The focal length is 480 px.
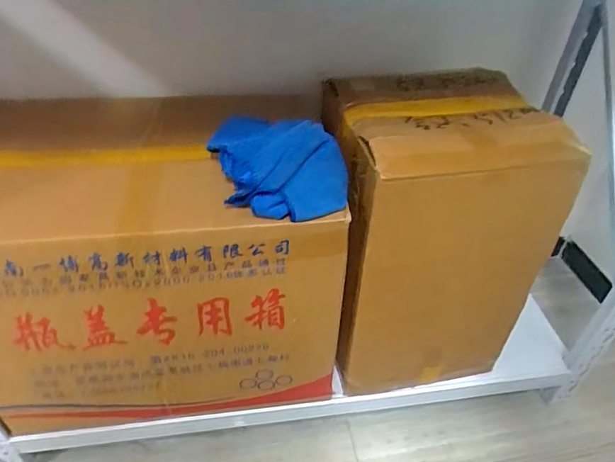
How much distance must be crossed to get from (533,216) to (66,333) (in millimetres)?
698

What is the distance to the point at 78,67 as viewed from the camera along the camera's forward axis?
35.52 inches

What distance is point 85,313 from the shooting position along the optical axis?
2.220ft

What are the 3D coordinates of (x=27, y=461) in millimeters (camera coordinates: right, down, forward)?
(-539, 444, 926)

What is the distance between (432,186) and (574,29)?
0.574m

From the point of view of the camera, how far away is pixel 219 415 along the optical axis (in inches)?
36.13

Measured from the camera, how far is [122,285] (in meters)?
0.650

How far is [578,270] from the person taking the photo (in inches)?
57.63

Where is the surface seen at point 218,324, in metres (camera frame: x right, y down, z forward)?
(-0.135, 0.142, 0.730)

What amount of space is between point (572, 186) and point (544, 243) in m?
0.108

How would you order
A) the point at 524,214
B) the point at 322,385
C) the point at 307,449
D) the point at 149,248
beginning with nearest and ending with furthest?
the point at 149,248
the point at 524,214
the point at 322,385
the point at 307,449

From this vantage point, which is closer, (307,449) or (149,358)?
(149,358)

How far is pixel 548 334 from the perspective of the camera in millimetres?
1030

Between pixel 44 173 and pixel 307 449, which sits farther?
pixel 307 449

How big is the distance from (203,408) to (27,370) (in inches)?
11.98

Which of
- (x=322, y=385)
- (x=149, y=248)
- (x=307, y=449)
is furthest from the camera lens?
(x=307, y=449)

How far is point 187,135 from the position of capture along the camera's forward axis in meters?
0.888

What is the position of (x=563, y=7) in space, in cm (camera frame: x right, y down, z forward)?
(44.5, -38.8, 83.4)

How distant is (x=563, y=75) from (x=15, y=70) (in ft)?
3.548

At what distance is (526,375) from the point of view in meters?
1.017

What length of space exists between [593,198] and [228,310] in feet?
3.712

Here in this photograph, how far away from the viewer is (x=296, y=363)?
0.838 m

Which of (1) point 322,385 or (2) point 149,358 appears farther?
(1) point 322,385
